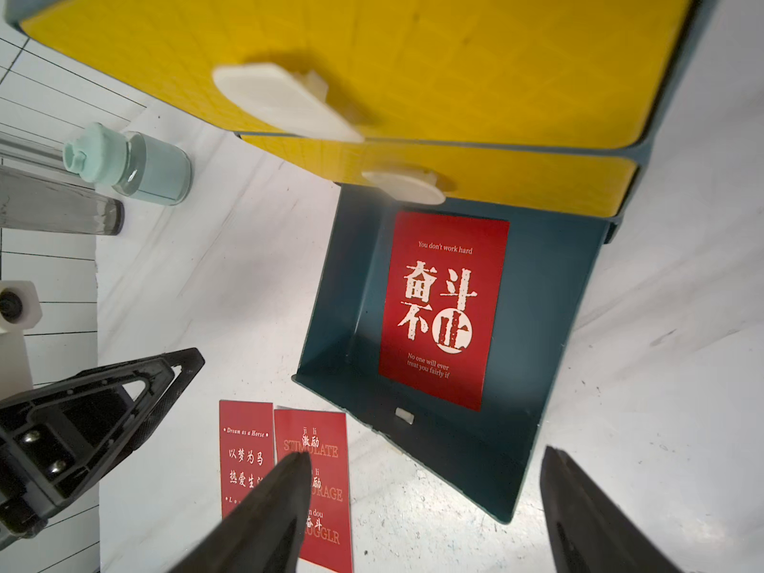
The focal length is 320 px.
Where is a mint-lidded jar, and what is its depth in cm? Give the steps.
Pixel: (131, 162)
Opposite edges: (118, 191), (139, 134)
Apparent size = sqrt((139 - 118)**2 + (191 - 134)**2) = 61 px
Actual size ~ 7.5 cm
Distance = focal length * actual size / apparent size = 320 * 7.5 / 61 = 39.3 cm
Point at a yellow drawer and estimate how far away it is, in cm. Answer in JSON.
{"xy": [548, 182], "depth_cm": 12.3}
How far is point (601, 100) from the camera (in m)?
0.070
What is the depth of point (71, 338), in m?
0.620
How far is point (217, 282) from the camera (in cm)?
42.3
